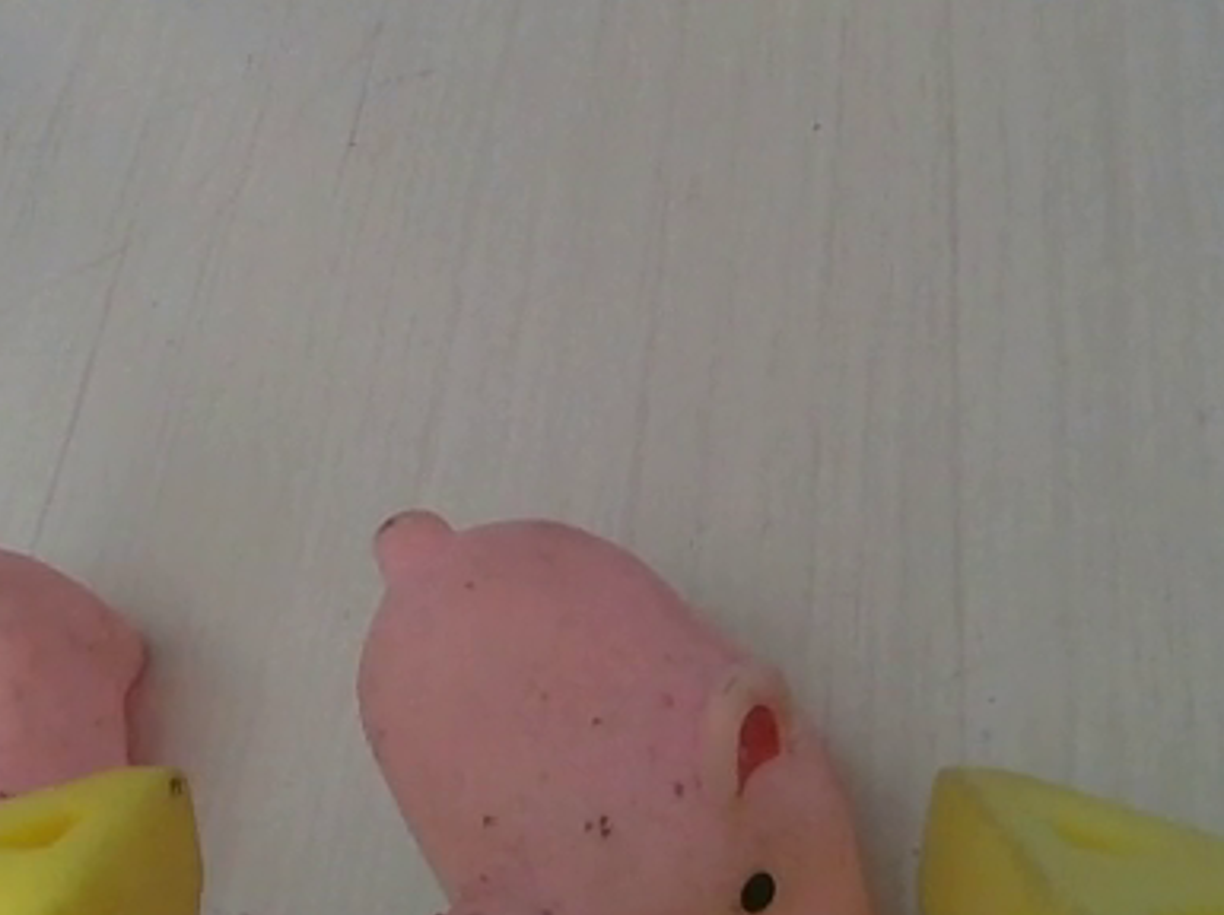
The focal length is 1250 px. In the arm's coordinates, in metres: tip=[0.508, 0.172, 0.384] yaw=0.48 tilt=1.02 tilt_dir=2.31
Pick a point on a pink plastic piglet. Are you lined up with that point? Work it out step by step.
Pink plastic piglet: at (599, 767)
Where the gripper would land if lowered straight down: (561, 830)
Gap right in the image ≈ 0.006 m
Gap up in the image ≈ 0.003 m
Image right, in the arm's axes = (cos(yaw), sin(yaw)) = (cos(0.48), sin(0.48)) = (0.887, 0.462)
Image up, in the arm's axes = (-sin(yaw), cos(yaw)) = (-0.462, 0.887)
Move = gap right × image right + gap up × image up = 0.006 × (0.887, 0.462) + 0.003 × (-0.462, 0.887) = (0.004, 0.005) m
Goal = tip + move = (0.508, 0.172) + (0.004, 0.005) = (0.512, 0.177) m
Distance to move = √(0.004² + 0.005²) = 0.006 m
Lined up (within 0.02 m)? 0.006 < 0.02, so yes
